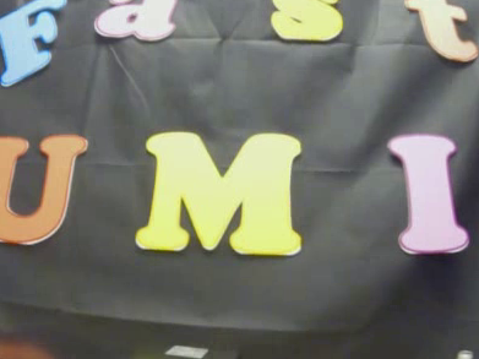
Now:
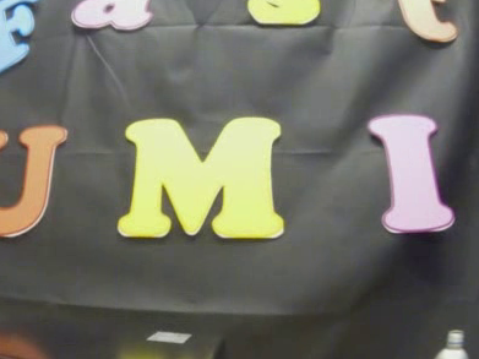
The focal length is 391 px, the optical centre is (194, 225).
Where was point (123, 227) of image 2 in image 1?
[141, 239]
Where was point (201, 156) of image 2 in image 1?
[221, 171]
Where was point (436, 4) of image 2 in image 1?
[458, 22]
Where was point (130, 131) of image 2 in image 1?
[150, 143]
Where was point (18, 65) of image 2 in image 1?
[40, 72]
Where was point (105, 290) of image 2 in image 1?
[122, 301]
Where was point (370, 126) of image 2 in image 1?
[390, 146]
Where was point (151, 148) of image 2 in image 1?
[171, 162]
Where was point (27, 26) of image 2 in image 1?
[50, 33]
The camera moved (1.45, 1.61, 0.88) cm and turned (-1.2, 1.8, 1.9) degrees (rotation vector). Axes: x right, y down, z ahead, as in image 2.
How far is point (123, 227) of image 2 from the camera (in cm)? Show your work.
In image 1: (141, 239)
Lens distortion: small
Without the rotation = (141, 239) rotated by (1.2, -1.8, -1.9) degrees = (129, 233)
Disparity in x = 129 - 123 = 6 px, too small to triangulate
Depth ≈ 82.9 cm
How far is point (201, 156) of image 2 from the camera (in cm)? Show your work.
In image 1: (221, 171)
Lens distortion: too large to triangulate
Depth ≈ 82.3 cm
